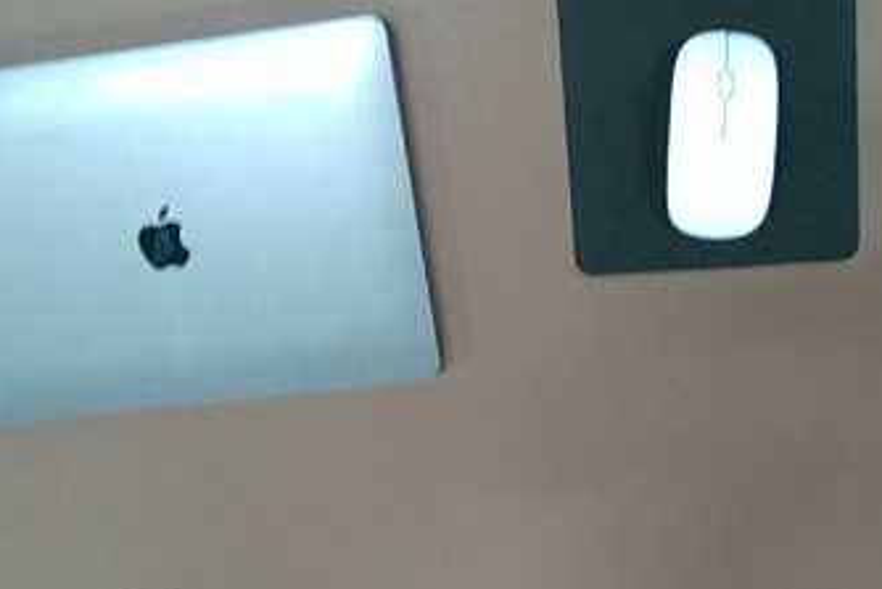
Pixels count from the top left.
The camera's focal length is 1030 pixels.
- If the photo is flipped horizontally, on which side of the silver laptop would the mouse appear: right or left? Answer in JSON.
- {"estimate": "left"}
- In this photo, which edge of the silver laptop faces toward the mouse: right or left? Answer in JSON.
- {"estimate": "right"}
